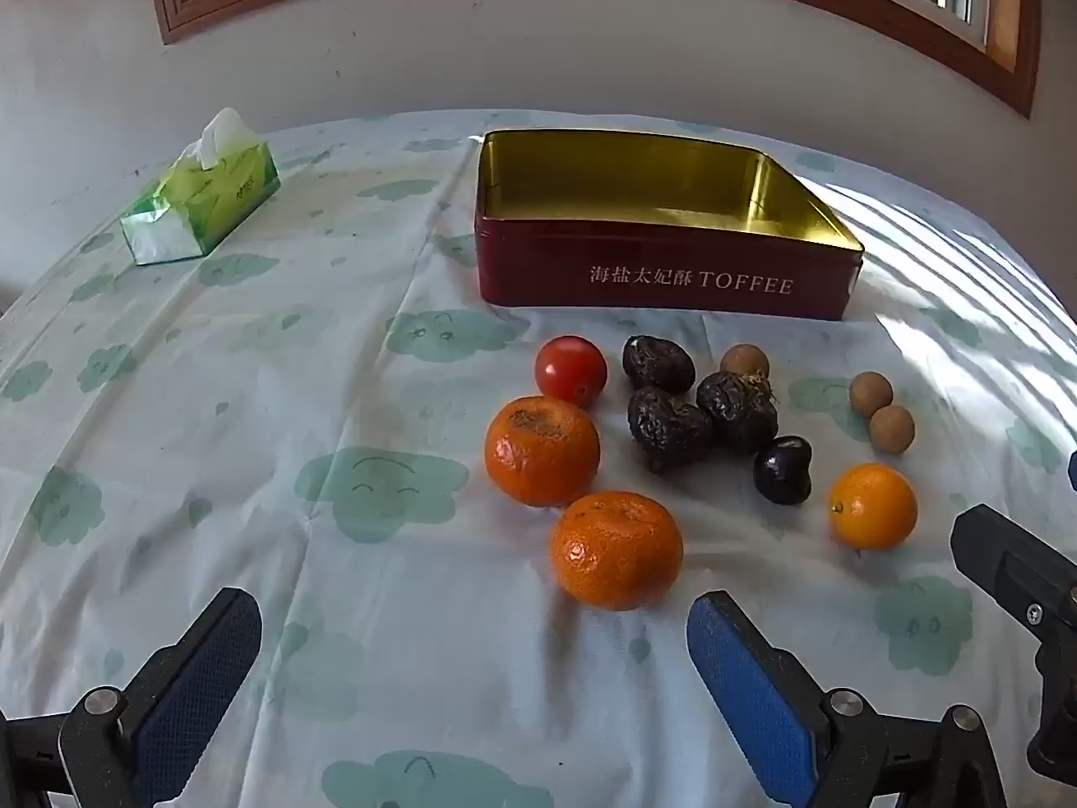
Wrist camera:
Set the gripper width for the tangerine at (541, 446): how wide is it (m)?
about 0.041 metres
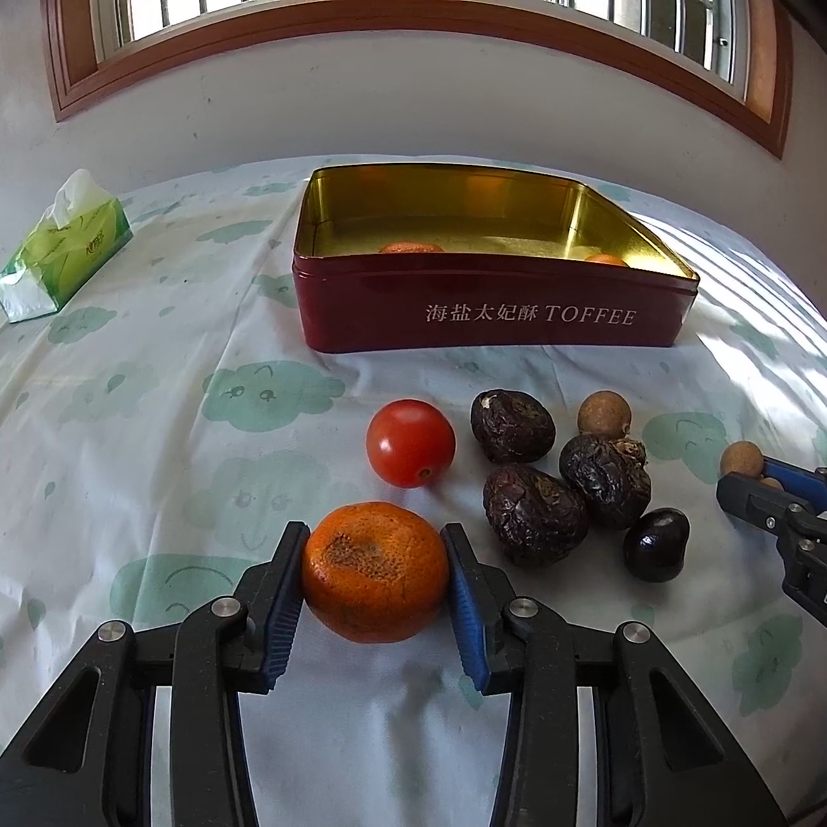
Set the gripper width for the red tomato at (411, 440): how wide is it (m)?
about 0.030 metres
